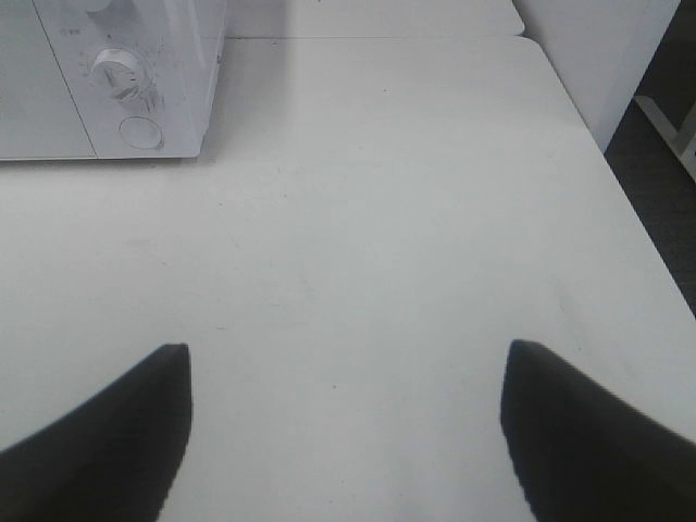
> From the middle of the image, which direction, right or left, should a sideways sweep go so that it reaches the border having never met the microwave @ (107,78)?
right
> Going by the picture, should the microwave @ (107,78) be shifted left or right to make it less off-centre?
right
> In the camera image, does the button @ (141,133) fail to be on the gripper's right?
yes
